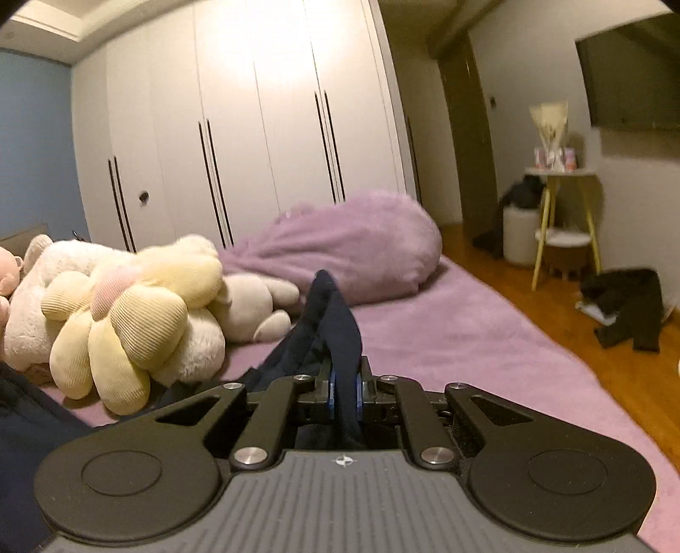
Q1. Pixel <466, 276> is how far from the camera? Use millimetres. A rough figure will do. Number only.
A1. 801

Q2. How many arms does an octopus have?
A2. An octopus has eight arms.

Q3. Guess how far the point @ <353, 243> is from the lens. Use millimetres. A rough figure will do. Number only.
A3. 756

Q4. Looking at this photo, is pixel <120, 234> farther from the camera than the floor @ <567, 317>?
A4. Yep

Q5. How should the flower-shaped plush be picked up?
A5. Gently, by its soft middle

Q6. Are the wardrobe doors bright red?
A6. No, they're white

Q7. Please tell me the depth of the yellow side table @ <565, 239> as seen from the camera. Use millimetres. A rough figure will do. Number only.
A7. 1663

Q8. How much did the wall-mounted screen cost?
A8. I can't tell its price from a photo.

